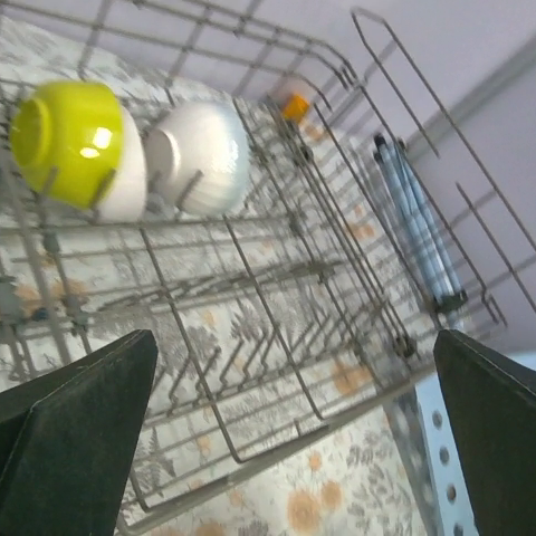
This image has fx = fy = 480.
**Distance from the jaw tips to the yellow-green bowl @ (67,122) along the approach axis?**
24.3 centimeters

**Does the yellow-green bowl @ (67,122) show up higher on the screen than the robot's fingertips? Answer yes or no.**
Yes

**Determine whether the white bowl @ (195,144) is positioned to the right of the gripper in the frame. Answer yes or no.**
No

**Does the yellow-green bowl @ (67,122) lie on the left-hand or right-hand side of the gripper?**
Left

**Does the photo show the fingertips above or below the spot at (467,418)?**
Above

